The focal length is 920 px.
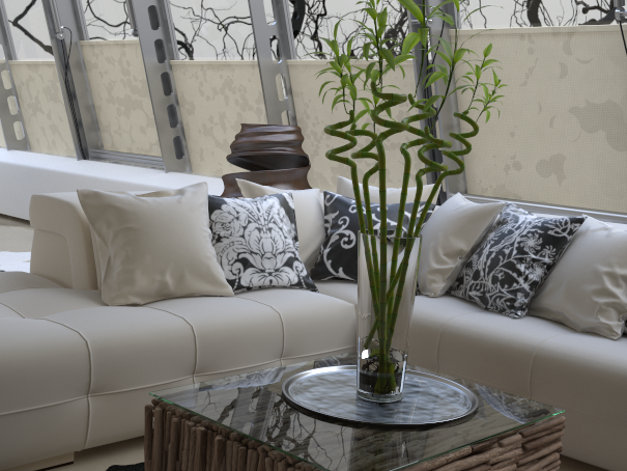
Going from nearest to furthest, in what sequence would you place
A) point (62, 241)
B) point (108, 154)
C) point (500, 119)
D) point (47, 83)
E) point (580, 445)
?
point (580, 445) < point (62, 241) < point (500, 119) < point (108, 154) < point (47, 83)

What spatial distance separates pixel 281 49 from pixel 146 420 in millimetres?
4736

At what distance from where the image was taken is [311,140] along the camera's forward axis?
7211 mm

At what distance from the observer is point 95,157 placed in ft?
31.2

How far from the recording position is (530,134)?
574 centimetres

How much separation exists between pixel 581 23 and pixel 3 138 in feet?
25.8

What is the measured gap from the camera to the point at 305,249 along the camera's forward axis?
4.61 m

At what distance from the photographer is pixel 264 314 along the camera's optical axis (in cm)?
387

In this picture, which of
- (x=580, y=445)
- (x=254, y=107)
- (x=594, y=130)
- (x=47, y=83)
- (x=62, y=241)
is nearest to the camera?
(x=580, y=445)

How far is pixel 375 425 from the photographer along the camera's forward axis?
264 centimetres

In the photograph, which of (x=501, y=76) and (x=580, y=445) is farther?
(x=501, y=76)

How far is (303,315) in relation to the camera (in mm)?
3997

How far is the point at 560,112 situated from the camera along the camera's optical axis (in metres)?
5.52

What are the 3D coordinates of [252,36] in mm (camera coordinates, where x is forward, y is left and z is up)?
(7405, 496, 1610)

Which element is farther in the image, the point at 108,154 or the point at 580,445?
the point at 108,154

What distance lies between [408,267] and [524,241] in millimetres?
1413

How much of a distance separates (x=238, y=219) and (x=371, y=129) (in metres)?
2.65

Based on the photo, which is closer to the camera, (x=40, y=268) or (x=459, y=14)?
(x=40, y=268)

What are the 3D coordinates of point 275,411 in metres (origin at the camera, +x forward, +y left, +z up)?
(2.72, 0.11, -0.51)

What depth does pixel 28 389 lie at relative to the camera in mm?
3103

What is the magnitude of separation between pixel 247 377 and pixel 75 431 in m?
0.68

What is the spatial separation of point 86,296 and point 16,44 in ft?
23.6

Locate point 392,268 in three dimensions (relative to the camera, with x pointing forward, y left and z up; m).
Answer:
(2.79, -0.24, -0.10)
